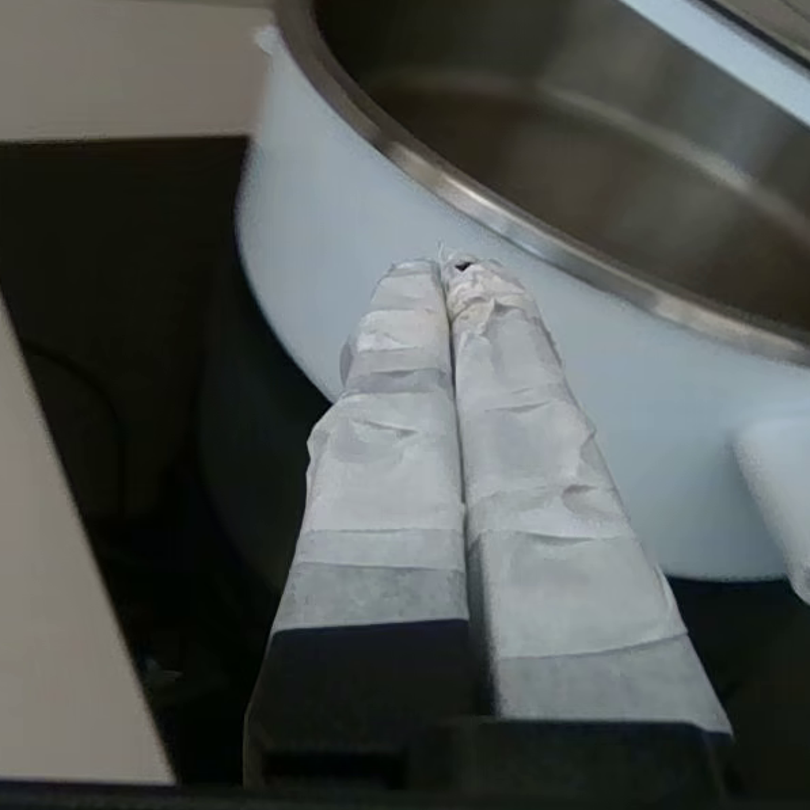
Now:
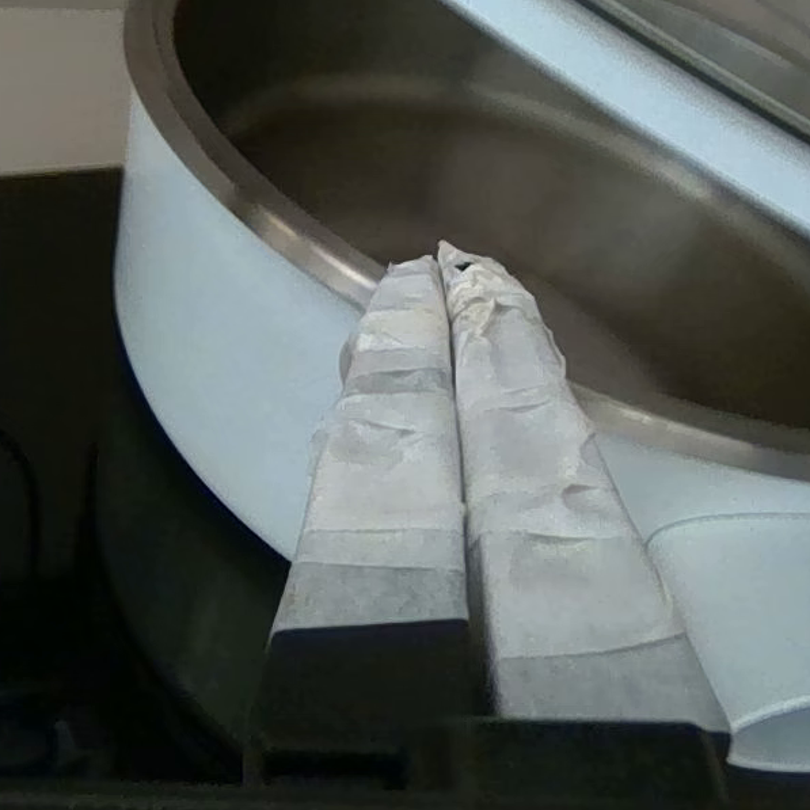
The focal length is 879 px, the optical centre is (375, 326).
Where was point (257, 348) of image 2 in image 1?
[394, 267]
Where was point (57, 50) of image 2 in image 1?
[164, 37]
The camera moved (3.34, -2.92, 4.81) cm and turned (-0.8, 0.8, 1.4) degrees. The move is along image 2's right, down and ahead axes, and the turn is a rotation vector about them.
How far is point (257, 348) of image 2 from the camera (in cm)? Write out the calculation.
Same point in image 1: (394, 267)
Lens distortion: small
Without the rotation = (394, 267) rotated by (0.8, -0.8, -1.4) degrees = (380, 254)
Parallax in x = 380 - 257 = 123 px
Pixels from centre = 380 - 375 = 5 px
Depth = (focal length · move right - pixels from centre · move ahead) / parallax = (879 · 3.34 - 5 · 4.81) / 123 = (2935.86 - 24.05) / 123 = 2911.81 / 123 = 23.7 cm
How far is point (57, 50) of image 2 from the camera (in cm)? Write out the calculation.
Same point in image 1: (164, 37)
Lens distortion: small
Without the rotation = (164, 37) rotated by (0.8, -0.8, -1.4) degrees = (143, 28)
Parallax in x = 143 - 57 = 86 px
Pixels from centre = 143 - 375 = -232 px
Depth = (focal length · move right - pixels from centre · move ahead) / parallax = (879 · 3.34 - (-232) · 4.81) / 86 = (2935.86 - (-1115.92)) / 86 = 4051.78 / 86 = 47.1 cm
